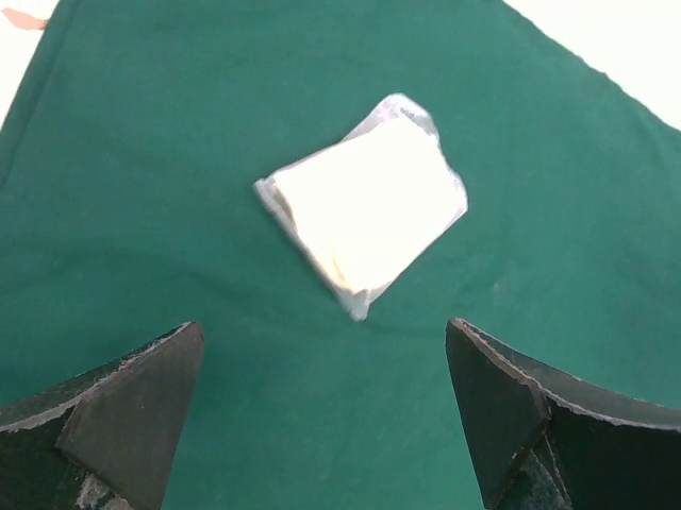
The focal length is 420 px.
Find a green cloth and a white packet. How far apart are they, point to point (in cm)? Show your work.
Green cloth: pixel (154, 106), depth: about 20.8 cm
White packet: pixel (363, 204), depth: about 24.2 cm
Gap in the image plane: about 11.6 cm
Depth gap = 24.2 - 20.8 = 3.4 cm
Distance = sqrt(gap in the image plane^2 + depth gap^2) = sqrt(11.6^2 + 3.4^2) = 12.1 cm
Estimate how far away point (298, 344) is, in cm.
22.7
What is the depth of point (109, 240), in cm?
19.1
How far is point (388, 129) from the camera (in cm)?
25.6
